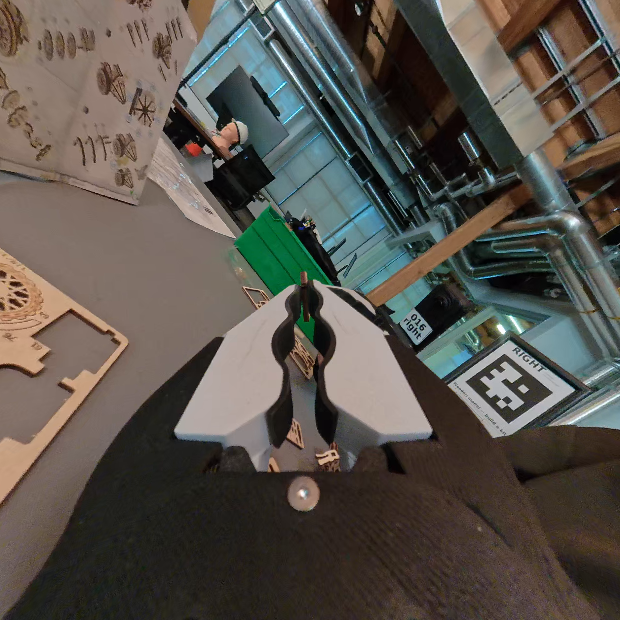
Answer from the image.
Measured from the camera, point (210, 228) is 44 cm away.
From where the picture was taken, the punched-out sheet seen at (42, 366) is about 11 cm away.
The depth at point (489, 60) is 206 cm.
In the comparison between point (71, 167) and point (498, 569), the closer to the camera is point (498, 569).
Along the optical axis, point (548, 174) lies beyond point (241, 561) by 218 cm.
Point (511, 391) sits 79 cm from the camera.
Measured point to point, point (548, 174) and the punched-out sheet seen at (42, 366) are 318 cm apart.
